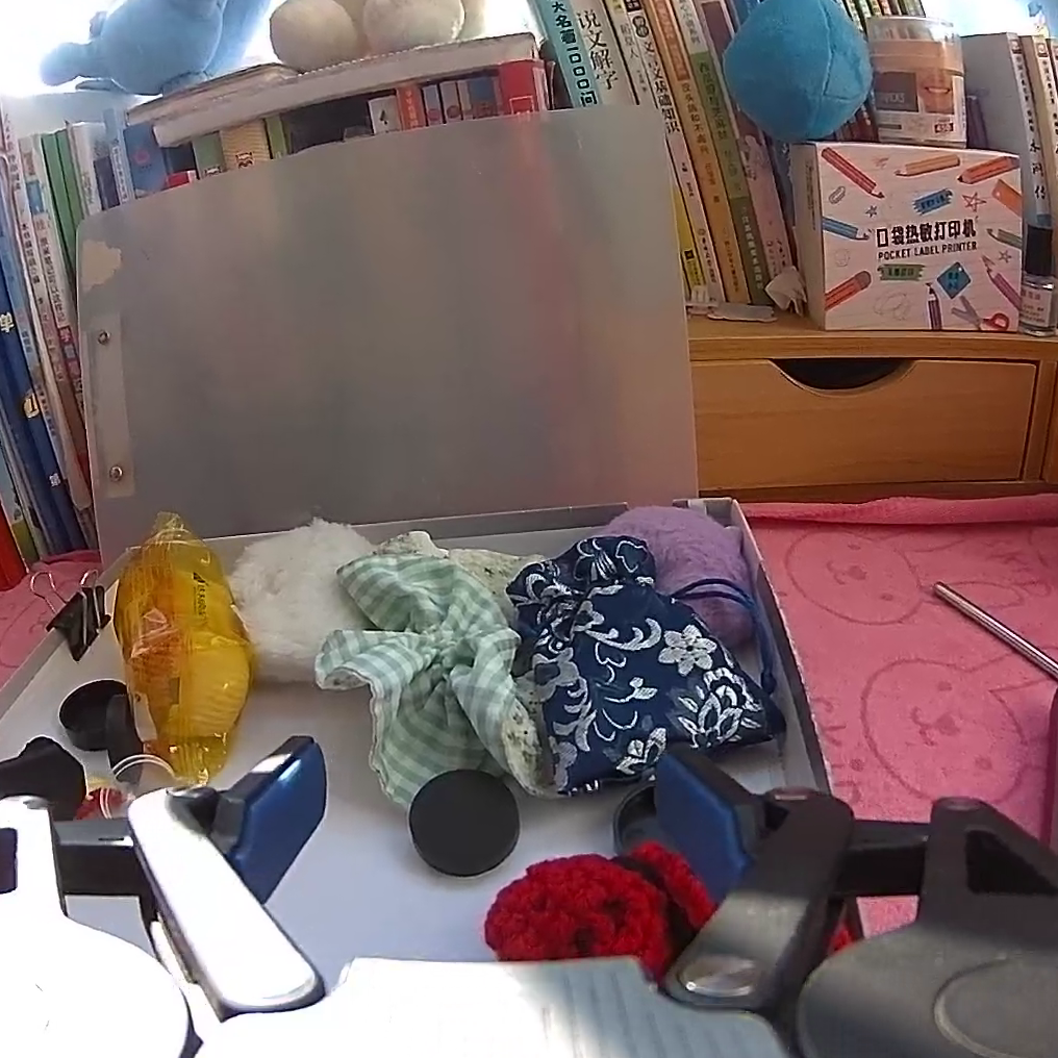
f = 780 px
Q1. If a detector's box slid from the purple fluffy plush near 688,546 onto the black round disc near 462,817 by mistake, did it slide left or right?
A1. left

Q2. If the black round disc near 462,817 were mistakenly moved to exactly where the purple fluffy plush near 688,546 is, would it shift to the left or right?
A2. right

